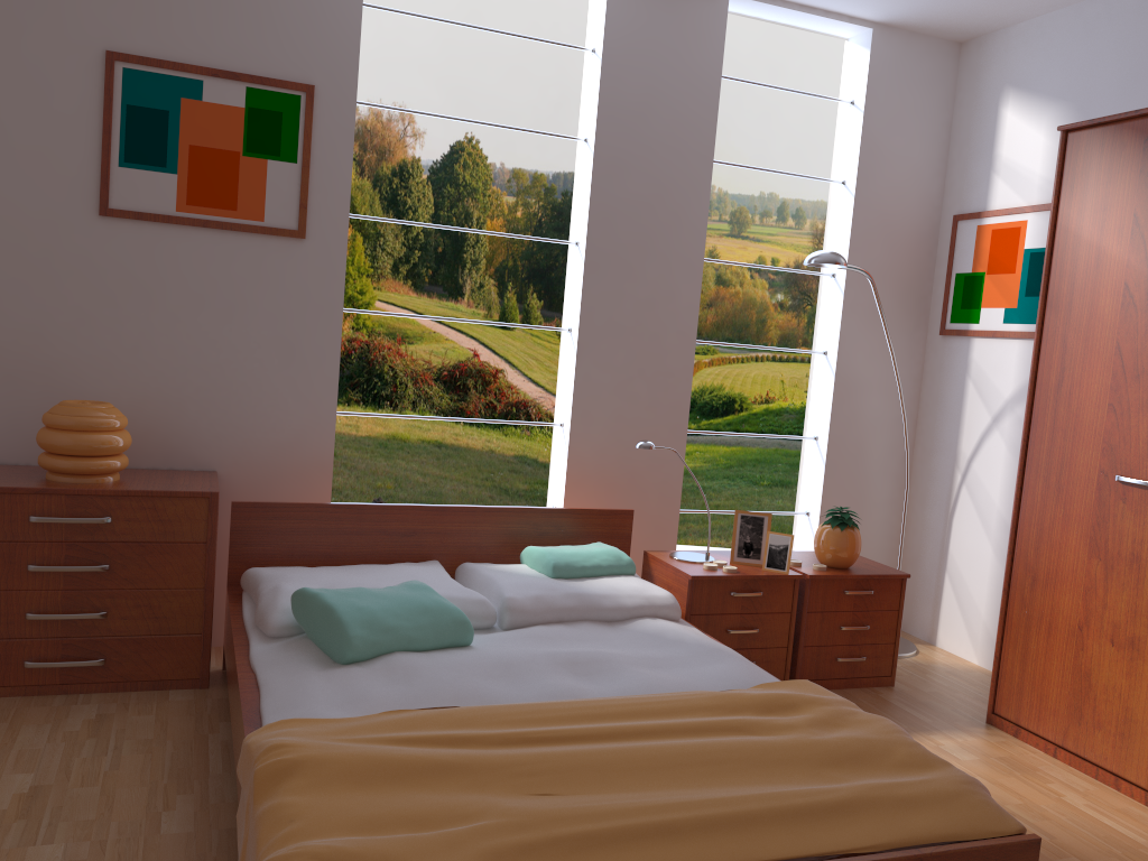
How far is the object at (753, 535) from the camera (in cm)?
355.6
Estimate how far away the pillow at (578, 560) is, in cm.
340.4
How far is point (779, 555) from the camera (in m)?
3.465
